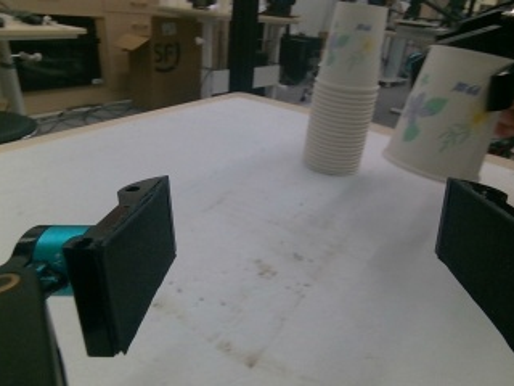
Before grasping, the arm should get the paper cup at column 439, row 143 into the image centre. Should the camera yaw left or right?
Right

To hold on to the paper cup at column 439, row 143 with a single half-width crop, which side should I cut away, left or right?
Left

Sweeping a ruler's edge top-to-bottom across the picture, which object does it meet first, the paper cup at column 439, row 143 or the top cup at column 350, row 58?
The top cup

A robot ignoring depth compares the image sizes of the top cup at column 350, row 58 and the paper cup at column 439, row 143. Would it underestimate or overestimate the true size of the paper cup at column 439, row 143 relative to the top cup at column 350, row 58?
Overestimate

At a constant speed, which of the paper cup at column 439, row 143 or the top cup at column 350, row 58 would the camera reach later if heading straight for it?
The top cup

